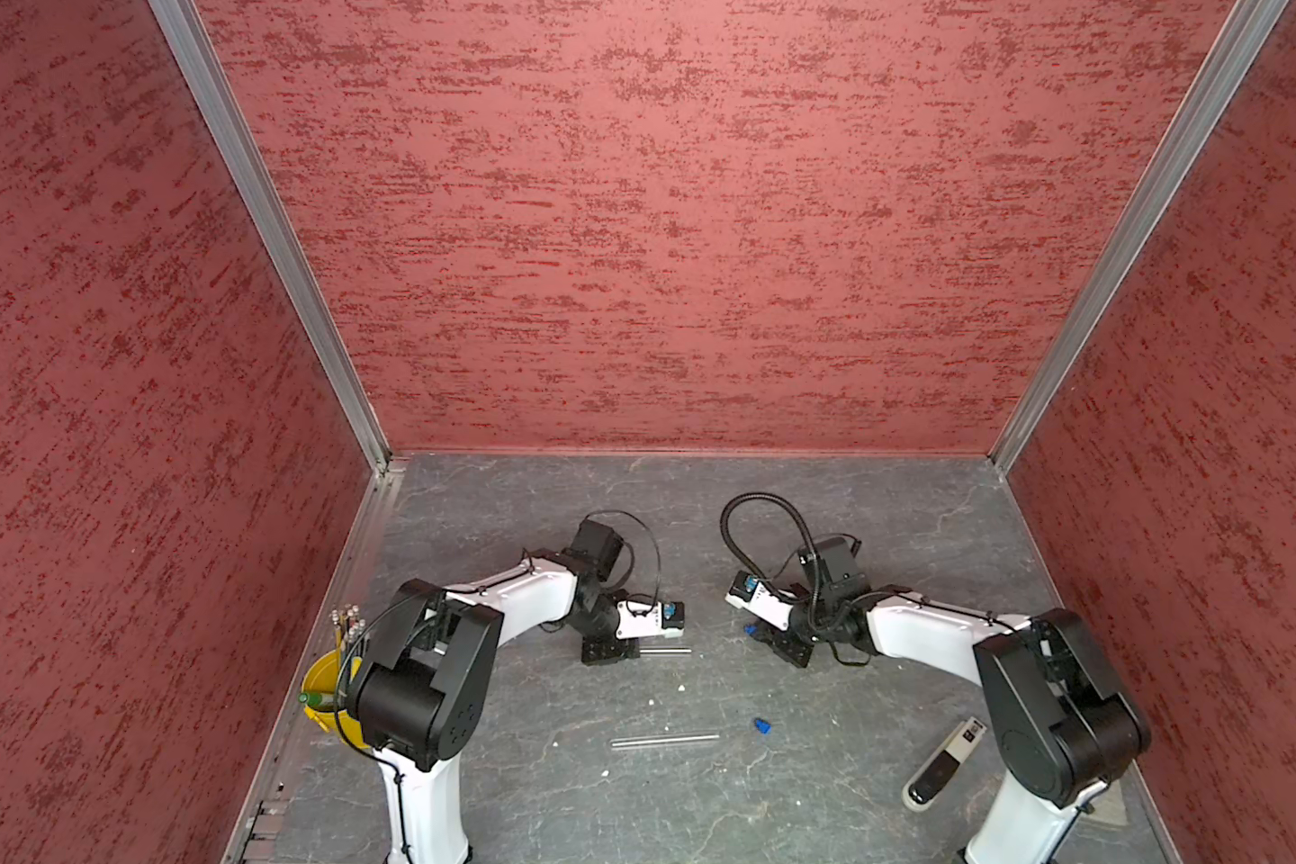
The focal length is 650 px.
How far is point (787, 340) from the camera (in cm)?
105.8
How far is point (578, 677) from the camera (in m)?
0.954
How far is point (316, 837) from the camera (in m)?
0.814
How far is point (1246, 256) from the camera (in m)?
0.754
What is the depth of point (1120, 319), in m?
0.957
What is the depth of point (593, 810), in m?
0.836
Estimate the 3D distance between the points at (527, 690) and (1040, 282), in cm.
98.3
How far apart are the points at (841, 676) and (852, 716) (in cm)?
6.1
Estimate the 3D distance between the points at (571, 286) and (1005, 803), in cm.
85.3
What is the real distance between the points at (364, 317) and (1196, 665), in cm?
127.7
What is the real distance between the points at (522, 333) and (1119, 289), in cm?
90.6
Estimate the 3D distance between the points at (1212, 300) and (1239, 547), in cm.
30.5
